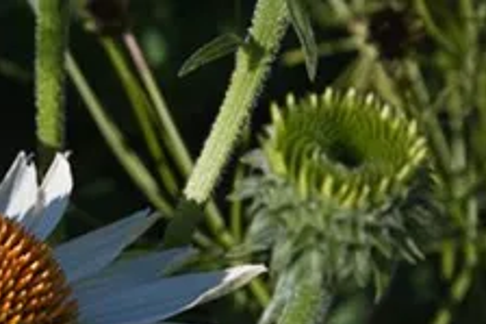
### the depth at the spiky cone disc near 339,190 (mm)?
About 370 mm

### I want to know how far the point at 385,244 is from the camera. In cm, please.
About 37.1 cm

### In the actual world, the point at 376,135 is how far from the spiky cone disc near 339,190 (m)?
About 0.012 m

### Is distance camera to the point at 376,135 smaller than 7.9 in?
No

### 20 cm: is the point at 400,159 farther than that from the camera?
Yes

